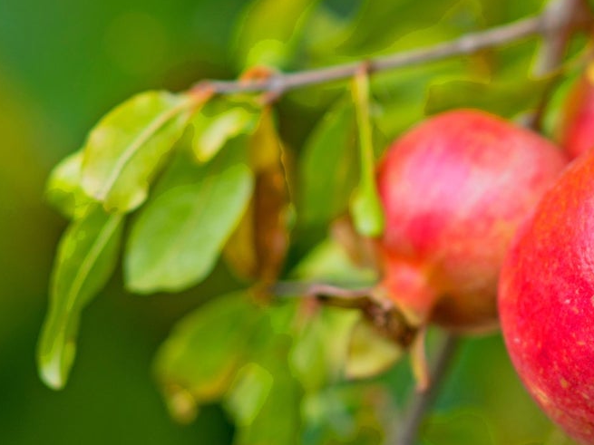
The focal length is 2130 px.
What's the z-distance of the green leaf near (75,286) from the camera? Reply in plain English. Approximately 51.5 centimetres.
